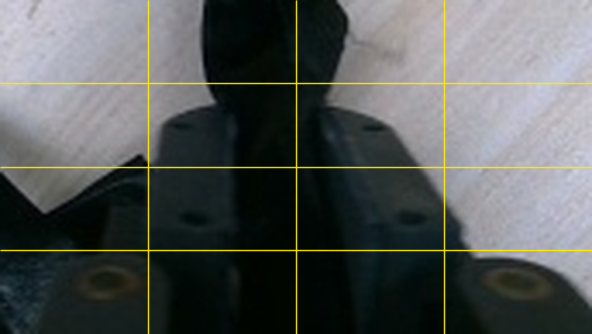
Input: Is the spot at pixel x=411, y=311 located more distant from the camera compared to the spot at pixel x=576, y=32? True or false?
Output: False.
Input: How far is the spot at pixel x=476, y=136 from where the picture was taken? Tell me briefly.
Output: Maybe 12.3 cm.
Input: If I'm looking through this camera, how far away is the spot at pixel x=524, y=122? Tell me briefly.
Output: 12.2 cm or so.
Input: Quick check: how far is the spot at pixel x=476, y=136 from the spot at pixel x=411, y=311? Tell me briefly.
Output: About 5.0 cm apart.
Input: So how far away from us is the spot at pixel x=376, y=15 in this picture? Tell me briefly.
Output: Roughly 12.2 cm from the viewpoint.
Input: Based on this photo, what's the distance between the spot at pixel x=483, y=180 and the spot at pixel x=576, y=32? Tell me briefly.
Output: Approximately 2.7 cm.
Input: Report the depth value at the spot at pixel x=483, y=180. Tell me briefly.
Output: 12.3 cm.
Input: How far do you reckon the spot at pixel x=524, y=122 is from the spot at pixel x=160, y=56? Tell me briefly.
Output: Estimated: 6.0 cm.
